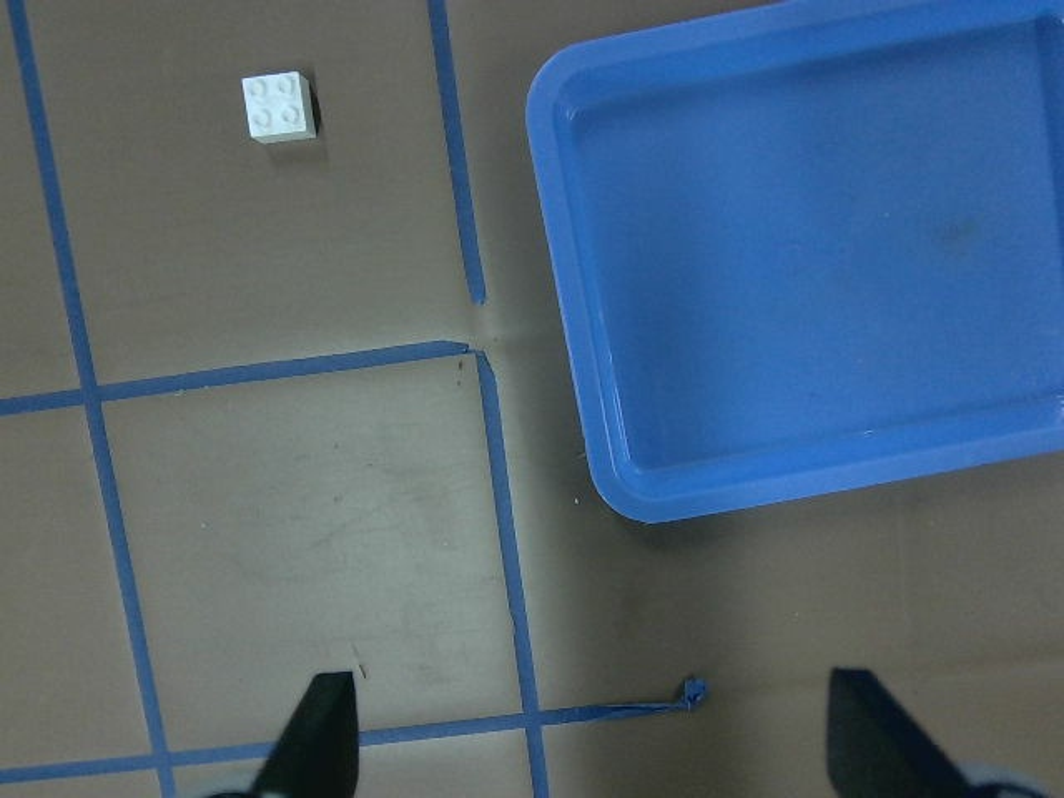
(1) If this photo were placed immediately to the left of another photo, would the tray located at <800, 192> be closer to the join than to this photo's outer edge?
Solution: yes
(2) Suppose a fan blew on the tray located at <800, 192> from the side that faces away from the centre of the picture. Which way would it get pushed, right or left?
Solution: left
